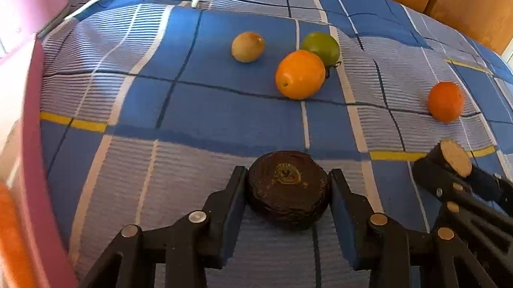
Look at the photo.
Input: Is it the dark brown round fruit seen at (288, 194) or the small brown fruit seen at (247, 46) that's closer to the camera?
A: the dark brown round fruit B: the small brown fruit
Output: A
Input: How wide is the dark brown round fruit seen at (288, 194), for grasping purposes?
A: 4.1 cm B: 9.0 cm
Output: A
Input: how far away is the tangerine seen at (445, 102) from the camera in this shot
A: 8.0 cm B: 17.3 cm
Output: B
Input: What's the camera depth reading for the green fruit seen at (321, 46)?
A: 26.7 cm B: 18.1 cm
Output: B
